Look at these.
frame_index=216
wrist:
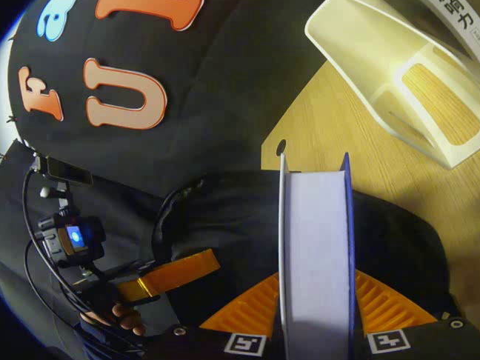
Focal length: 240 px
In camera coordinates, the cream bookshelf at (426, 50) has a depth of 23.4 centimeters.
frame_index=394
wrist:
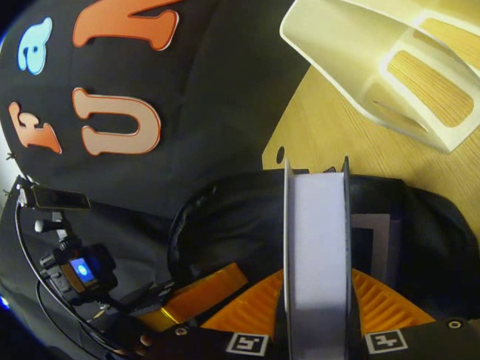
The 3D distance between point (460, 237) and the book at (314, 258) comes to 16.2 centimeters.
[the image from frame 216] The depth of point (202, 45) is 49.7 centimeters.
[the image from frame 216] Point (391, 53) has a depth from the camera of 27.0 centimeters.
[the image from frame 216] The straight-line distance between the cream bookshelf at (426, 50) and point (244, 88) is 48.6 centimeters.
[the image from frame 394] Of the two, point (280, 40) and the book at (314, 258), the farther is point (280, 40).
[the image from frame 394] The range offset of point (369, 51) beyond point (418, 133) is 10.6 centimeters.
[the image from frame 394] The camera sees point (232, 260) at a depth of 18.7 centimeters.
